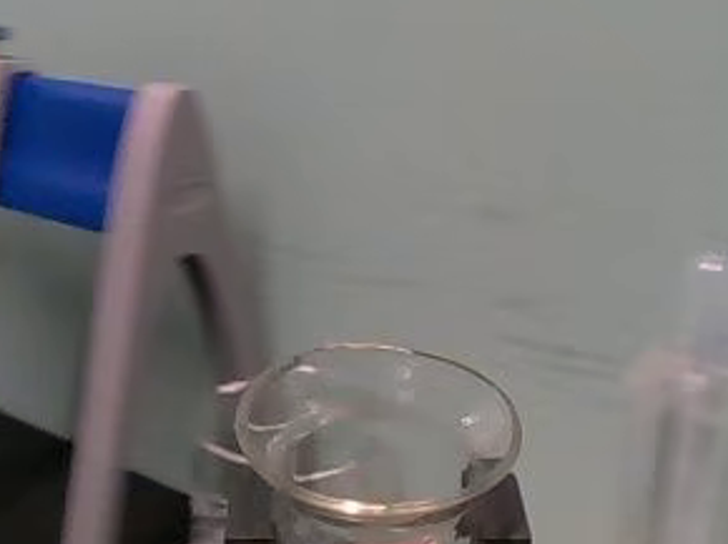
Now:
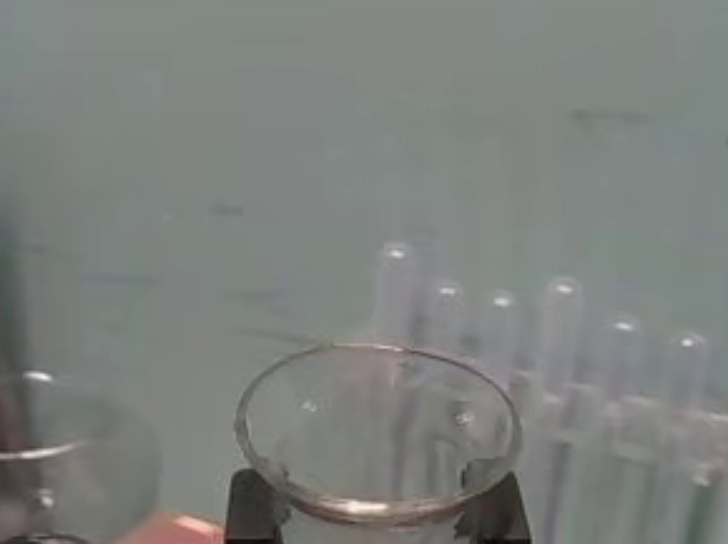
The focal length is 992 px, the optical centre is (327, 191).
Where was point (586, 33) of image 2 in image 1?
out of view
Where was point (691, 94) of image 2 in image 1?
out of view
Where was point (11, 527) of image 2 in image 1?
hidden
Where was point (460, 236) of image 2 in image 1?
out of view
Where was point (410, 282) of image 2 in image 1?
[719, 297]
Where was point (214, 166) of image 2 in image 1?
[489, 165]
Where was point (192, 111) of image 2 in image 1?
[465, 105]
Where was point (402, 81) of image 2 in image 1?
[716, 71]
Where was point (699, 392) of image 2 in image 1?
out of view
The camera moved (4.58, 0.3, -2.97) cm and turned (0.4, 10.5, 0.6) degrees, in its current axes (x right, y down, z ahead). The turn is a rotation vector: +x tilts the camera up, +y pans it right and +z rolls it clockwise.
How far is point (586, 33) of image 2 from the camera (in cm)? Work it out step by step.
In image 1: out of view, so can't triangulate
Depth ~ 39.7 cm
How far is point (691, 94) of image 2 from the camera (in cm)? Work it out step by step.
In image 1: out of view, so can't triangulate
Depth ~ 38.4 cm
